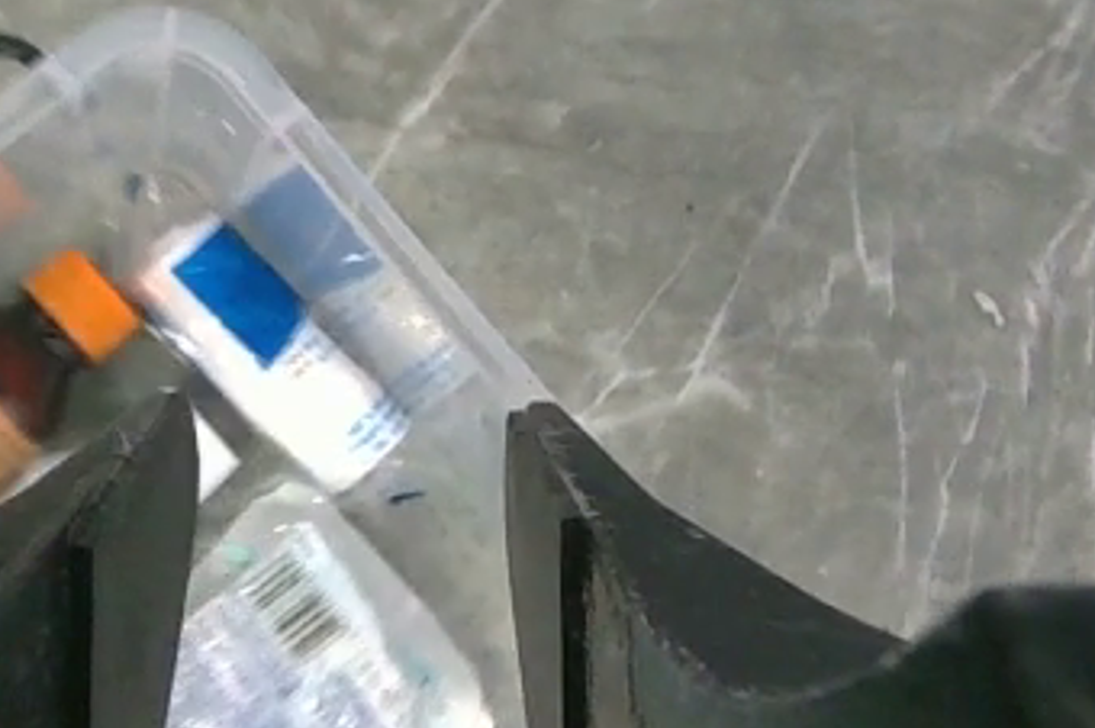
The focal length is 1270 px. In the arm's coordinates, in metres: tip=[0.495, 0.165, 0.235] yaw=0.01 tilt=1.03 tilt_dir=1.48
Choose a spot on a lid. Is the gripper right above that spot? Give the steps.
Lid: pixel (72, 291)
Where the gripper would land: (262, 432)
Offset right in the image ~ -0.050 m
Offset up in the image ~ 0.034 m
Image right, in the arm's axes = (cos(yaw), sin(yaw)) = (cos(0.01), sin(0.01)) = (1.000, 0.010)
Image up, in the arm's axes = (-sin(yaw), cos(yaw)) = (-0.010, 1.000)
Move = offset right * image right + offset up * image up = -0.050 * (1.000, 0.010) + 0.034 * (-0.010, 1.000) = (-0.050, 0.034) m
Target = tip + move = (0.495, 0.165) + (-0.050, 0.034) = (0.445, 0.199) m
Distance to move = sqrt((-0.050)**2 + 0.034**2) = 0.060 m
Lined up (within 0.02 m)? 0.060 >= 0.02, so no
